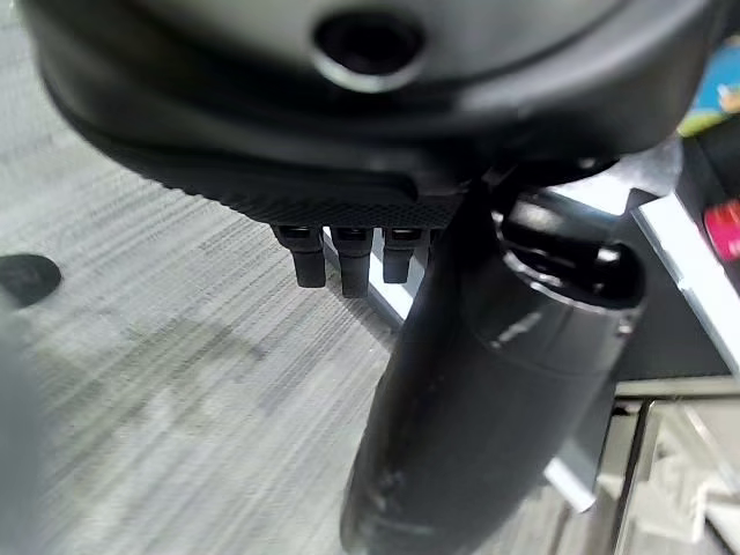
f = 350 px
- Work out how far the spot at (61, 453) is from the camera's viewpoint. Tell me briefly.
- 0.475 m.
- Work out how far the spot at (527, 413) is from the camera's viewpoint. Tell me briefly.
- 0.072 m.
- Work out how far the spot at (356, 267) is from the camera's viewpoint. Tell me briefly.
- 0.190 m.
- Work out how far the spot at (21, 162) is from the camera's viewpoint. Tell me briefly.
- 0.512 m.
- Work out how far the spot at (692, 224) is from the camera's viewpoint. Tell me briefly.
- 0.374 m.
